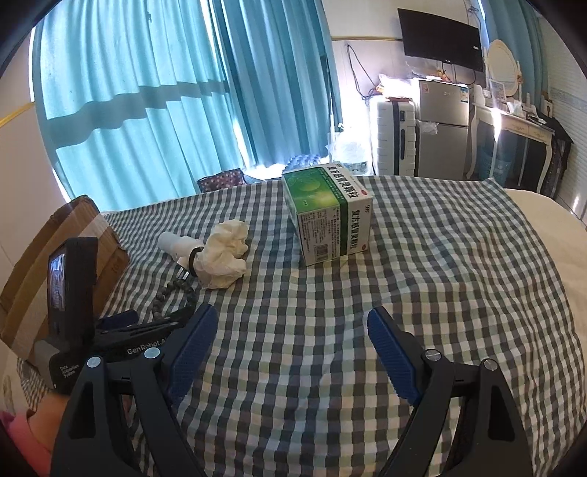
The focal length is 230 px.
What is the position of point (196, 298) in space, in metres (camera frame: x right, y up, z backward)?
(-0.115, -0.062, -0.246)

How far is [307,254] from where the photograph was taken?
23.5 cm

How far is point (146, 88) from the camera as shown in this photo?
2.600 ft

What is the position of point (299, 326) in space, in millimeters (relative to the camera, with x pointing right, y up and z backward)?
(6, -74, -198)

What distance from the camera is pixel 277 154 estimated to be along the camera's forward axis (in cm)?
194.3

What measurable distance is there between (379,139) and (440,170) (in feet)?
1.640

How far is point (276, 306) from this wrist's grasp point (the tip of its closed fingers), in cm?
9.3

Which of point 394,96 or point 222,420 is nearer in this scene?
point 222,420

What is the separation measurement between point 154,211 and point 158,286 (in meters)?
0.219

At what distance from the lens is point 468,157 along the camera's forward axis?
131.4cm

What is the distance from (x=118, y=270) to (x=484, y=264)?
1.733 ft

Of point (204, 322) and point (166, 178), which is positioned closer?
point (204, 322)

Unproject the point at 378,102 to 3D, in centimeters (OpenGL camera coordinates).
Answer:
(51.1, 86.4, -110.4)

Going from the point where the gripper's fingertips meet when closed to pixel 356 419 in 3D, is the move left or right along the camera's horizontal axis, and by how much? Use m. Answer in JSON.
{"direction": "right", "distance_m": 0.044}

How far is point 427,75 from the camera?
945 mm

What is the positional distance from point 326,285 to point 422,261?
107 mm

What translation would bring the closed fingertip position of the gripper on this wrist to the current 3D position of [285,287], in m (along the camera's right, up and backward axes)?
(-0.010, -0.007, -0.103)

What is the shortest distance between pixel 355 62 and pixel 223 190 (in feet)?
5.347

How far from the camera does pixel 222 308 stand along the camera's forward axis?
228 millimetres

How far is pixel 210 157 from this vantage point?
1.532m

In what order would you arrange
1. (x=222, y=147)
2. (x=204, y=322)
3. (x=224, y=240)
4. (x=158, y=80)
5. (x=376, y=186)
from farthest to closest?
1. (x=222, y=147)
2. (x=158, y=80)
3. (x=376, y=186)
4. (x=224, y=240)
5. (x=204, y=322)

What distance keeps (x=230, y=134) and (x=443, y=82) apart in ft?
5.477

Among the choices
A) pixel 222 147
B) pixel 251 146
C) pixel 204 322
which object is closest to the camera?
pixel 204 322

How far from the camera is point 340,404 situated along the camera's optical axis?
5.23 inches

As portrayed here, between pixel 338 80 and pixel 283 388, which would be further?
pixel 338 80

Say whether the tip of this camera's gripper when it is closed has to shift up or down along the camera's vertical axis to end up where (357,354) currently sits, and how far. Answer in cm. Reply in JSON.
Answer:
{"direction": "down", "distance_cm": 4.7}

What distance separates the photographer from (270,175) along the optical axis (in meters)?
1.864
